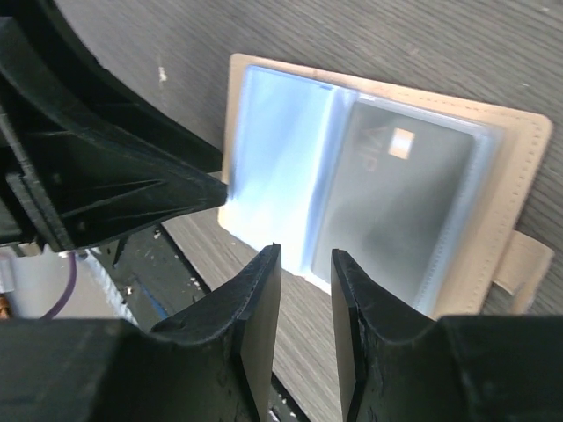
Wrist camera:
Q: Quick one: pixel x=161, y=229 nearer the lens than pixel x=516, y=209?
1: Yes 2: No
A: 2
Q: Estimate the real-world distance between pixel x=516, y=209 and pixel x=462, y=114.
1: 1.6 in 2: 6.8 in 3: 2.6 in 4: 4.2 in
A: 1
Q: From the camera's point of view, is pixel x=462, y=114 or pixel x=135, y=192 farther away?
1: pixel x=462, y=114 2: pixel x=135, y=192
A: 2
